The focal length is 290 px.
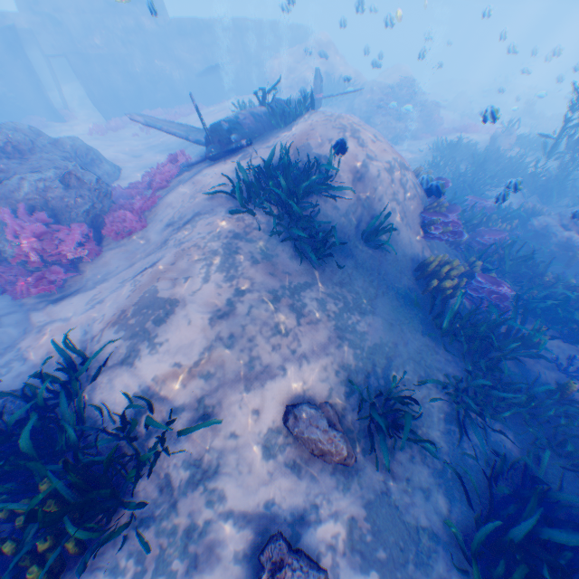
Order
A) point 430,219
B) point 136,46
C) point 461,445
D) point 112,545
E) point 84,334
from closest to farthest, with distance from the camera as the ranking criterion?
point 112,545, point 461,445, point 84,334, point 430,219, point 136,46

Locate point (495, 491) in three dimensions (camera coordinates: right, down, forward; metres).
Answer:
(3.40, 3.34, 4.79)

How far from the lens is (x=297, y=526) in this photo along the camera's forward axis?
13.6ft

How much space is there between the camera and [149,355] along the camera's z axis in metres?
4.93

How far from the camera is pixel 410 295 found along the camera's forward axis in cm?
725

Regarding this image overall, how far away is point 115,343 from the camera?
524 centimetres

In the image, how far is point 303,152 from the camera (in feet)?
25.9

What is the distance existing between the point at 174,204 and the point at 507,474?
982cm

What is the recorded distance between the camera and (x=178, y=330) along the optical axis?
5.12 m

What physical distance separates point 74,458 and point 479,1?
3563 inches

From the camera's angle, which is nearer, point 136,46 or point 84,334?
point 84,334

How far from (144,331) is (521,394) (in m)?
7.41

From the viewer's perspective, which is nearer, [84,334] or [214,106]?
[84,334]

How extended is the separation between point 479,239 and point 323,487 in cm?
888

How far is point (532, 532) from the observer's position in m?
3.95

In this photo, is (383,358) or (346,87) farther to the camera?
(346,87)

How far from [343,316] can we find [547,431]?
4.44 metres

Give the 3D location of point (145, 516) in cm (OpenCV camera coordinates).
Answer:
(-199, 312, 399)

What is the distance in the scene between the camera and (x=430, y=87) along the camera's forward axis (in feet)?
145

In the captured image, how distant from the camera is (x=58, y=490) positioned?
3.93m

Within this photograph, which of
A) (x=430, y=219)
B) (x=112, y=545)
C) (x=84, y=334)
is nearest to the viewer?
(x=112, y=545)

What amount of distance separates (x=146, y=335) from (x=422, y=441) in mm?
5015

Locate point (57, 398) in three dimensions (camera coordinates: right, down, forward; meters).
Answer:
(-4.05, 1.90, 5.05)
